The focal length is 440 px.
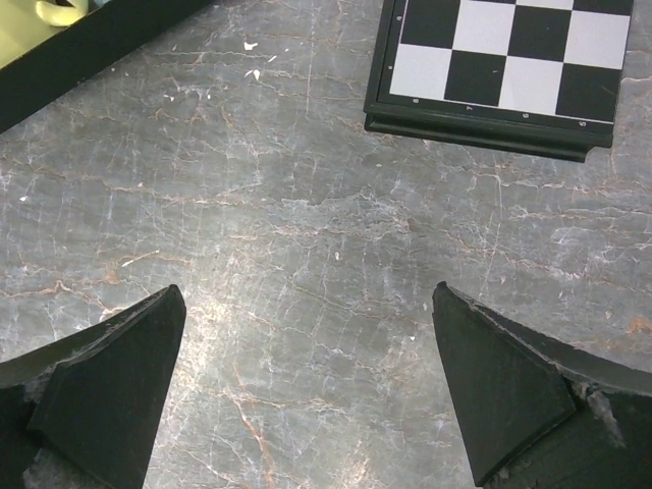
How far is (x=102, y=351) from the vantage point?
90 mm

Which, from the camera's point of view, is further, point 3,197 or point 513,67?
point 3,197

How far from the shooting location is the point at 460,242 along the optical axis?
32.0 centimetres

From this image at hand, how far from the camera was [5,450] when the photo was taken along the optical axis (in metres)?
0.06

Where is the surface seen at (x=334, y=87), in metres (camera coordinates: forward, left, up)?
(0.341, -0.006, 0.122)

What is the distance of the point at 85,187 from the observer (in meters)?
0.35

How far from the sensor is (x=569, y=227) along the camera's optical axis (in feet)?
1.03

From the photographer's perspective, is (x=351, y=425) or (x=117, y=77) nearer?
(x=351, y=425)

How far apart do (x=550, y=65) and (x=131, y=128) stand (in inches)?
12.31

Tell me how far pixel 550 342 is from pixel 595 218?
10.26 inches

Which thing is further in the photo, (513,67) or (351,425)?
(351,425)

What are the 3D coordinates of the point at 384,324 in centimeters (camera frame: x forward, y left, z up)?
(32.0, -4.2, -5.8)

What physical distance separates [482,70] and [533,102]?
0.04 meters

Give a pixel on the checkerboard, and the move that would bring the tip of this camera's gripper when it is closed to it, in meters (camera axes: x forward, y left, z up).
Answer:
(509,61), offset (0.142, -0.127, 0.137)

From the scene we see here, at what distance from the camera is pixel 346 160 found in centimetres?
33.5

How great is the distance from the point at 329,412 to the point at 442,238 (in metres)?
0.15

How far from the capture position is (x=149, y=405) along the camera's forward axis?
11.5 cm

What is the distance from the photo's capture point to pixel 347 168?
334 millimetres
